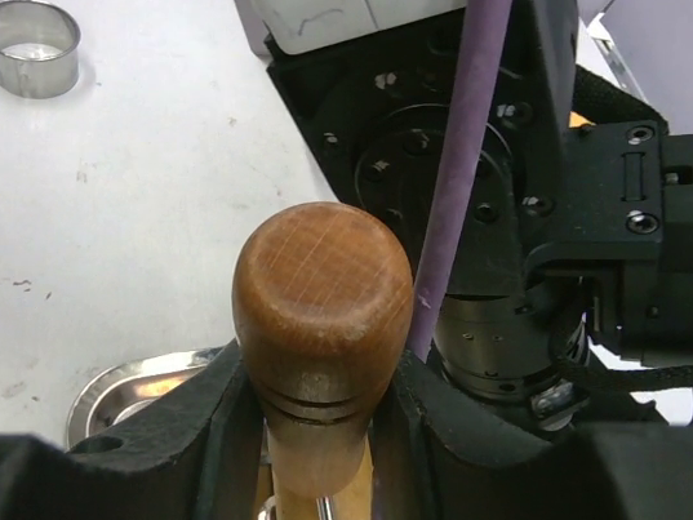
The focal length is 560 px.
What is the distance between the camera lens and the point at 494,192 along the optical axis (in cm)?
12.6

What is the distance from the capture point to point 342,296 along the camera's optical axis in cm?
8.3

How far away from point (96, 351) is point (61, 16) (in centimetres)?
23.7

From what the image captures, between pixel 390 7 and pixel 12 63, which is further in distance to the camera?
pixel 12 63

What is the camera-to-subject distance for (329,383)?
88mm

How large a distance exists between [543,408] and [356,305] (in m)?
0.151

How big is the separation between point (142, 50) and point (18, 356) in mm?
260

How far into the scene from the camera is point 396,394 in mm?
107

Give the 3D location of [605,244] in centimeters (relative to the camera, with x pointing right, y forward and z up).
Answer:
(6.6, 14.4, 0.4)

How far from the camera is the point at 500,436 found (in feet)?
0.261

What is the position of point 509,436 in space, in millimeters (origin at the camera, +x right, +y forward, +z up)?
(23, 80, -25)

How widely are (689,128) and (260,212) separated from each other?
1.695 ft

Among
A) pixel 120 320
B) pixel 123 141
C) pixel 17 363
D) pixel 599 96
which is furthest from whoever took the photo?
pixel 123 141

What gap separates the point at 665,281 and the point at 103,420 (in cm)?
26.3

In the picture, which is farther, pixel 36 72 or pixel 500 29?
pixel 36 72

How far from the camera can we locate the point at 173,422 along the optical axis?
0.276 feet

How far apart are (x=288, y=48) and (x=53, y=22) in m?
0.348

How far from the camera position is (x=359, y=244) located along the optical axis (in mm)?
89

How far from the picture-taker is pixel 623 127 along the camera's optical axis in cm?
16.6

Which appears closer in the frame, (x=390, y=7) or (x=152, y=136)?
(x=390, y=7)

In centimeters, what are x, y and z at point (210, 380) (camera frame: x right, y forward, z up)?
(-2.6, 10.6, -2.3)

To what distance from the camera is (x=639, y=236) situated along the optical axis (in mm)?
142

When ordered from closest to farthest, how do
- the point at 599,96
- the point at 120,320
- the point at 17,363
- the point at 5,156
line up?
the point at 599,96, the point at 17,363, the point at 120,320, the point at 5,156
